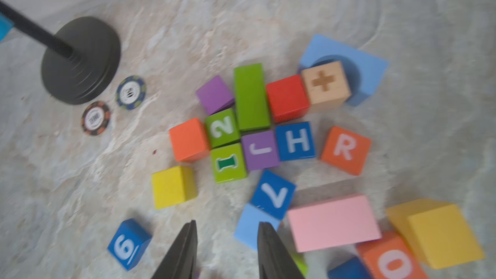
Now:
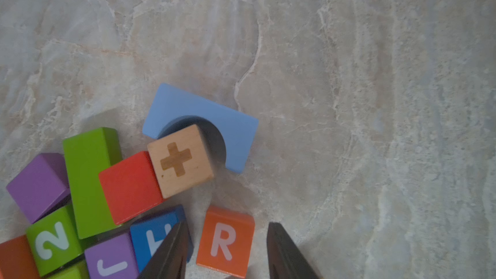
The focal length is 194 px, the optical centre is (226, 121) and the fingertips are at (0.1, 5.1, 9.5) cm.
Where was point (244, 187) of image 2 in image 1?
[358, 121]
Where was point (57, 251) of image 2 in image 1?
[224, 133]
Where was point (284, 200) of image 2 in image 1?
[392, 135]
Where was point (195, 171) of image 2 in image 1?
[336, 89]
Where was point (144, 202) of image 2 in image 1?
[297, 104]
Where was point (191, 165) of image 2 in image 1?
[334, 85]
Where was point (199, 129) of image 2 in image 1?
[342, 64]
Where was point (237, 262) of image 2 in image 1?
[353, 164]
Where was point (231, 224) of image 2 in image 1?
[352, 136]
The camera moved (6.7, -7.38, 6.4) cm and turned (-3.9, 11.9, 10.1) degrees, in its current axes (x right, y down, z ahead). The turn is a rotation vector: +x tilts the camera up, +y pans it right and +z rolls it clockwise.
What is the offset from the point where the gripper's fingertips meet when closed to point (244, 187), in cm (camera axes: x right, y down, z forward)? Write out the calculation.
Match in image 1: (358, 121)
Lens distortion: small
With the camera's turn undone = (358, 121) rotated by (3.9, -11.9, -10.1) degrees = (304, 91)
Shift in y = 91 - 187 = -96 px
Pixels from centre = 91 - 121 = -30 px
Depth = (focal length * move down - pixels from centre * move ahead) / shift = (194 * (-7.38) - (-30) * 6.4) / (-96) = (-1431.72 - (-192)) / (-96) = -1239.72 / (-96) = 12.9 cm
Right of the camera ~ 1.2 cm
Down from the camera ~ 4.1 cm
Offset = (right, down, depth) - fingertips = (1.2, 4.1, 12.9) - (0.1, 5.1, 9.5) = (1.1, -1.0, 3.4) cm
Between the fingers? no
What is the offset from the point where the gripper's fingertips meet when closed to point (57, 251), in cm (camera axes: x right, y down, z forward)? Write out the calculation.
Match in image 1: (224, 133)
Lens distortion: small
With the camera's turn undone = (224, 133) rotated by (3.9, -11.9, -10.1) degrees = (184, 124)
Shift in x = 184 - 57 = 127 px
Pixels from centre = 184 - 226 = -42 px
Depth = (focal length * move right - pixels from centre * move ahead) / shift = (194 * 6.7 - (-42) * 6.4) / 127 = (1299.8 - (-268.8)) / 127 = 1568.6 / 127 = 12.4 cm
Right of the camera ~ -10.8 cm
Down from the camera ~ 7.7 cm
Offset = (right, down, depth) - fingertips = (-10.8, 7.7, 12.4) - (0.1, 5.1, 9.5) = (-10.9, 2.6, 2.9) cm
Between the fingers? no
